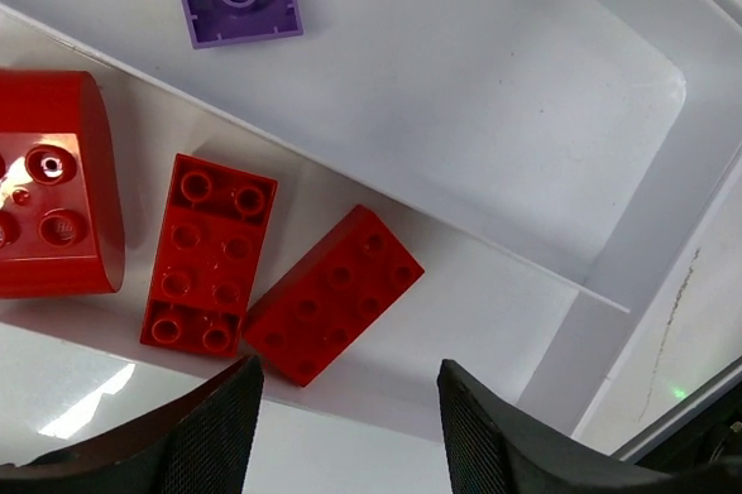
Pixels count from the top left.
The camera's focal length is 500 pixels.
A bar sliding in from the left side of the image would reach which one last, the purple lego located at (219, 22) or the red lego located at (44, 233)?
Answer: The purple lego
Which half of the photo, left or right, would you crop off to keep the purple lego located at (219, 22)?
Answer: Right
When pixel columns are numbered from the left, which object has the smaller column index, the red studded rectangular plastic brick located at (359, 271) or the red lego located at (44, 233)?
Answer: The red lego
